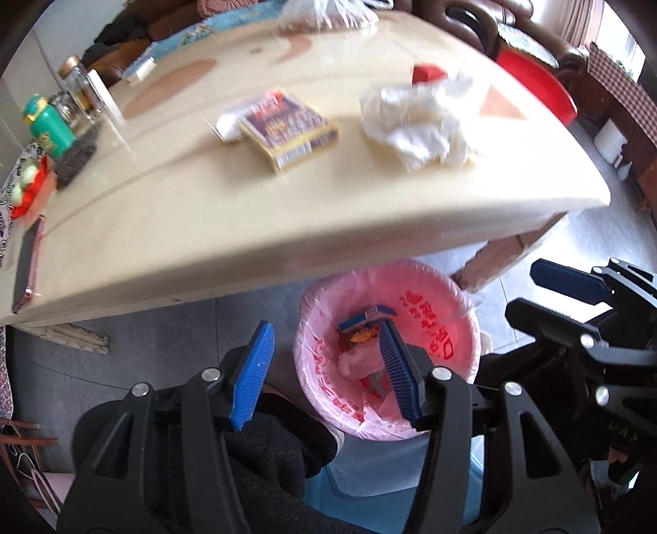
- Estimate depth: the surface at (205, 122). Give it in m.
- Approx. 0.223 m.
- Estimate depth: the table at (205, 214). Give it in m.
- Approx. 0.171 m.
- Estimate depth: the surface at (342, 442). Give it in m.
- Approx. 0.447 m.
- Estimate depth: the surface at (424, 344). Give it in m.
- Approx. 0.426 m.
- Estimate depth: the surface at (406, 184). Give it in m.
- Approx. 0.171 m.
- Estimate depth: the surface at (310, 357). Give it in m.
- Approx. 0.336 m.
